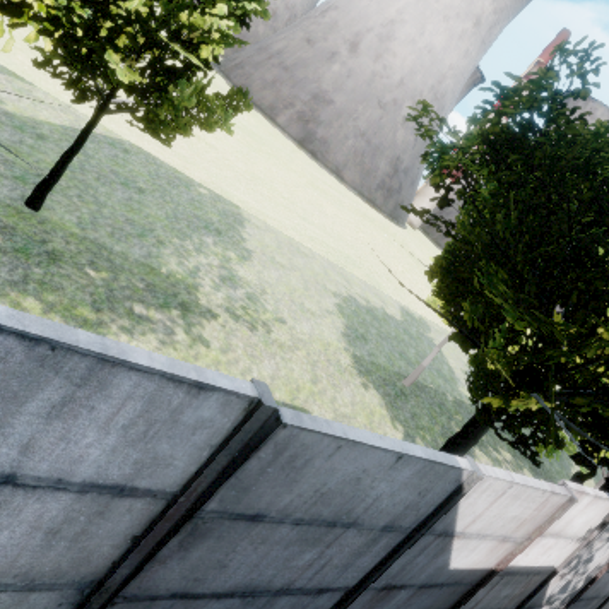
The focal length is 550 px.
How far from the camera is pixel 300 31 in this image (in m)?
73.2

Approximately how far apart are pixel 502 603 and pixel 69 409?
911 centimetres

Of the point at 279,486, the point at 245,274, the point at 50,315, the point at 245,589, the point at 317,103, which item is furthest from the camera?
the point at 317,103

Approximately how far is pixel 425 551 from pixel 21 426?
15.8ft

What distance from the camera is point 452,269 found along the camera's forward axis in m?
11.2

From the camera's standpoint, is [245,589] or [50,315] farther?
[50,315]

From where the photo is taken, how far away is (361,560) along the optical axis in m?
5.84

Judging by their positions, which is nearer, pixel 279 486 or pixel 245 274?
pixel 279 486

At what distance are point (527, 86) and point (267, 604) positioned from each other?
7.33 metres

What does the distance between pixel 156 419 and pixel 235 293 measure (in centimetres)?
1249

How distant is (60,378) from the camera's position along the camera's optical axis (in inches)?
123

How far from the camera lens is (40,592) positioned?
417 cm

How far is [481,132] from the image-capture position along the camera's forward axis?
9.27m

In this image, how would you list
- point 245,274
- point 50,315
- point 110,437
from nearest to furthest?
point 110,437 → point 50,315 → point 245,274

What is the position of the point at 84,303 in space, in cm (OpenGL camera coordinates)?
(-391, 9, -1076)

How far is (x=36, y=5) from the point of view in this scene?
4.79m

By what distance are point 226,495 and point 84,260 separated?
29.6ft

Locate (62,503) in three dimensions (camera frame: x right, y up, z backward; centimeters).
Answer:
(-142, -117, -372)

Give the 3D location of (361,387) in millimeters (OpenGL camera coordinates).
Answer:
(1834, -2442, -16840)

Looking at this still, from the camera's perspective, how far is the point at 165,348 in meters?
11.4

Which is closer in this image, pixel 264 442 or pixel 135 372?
pixel 135 372

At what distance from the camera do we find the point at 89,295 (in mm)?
11089

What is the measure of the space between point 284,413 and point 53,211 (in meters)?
10.6
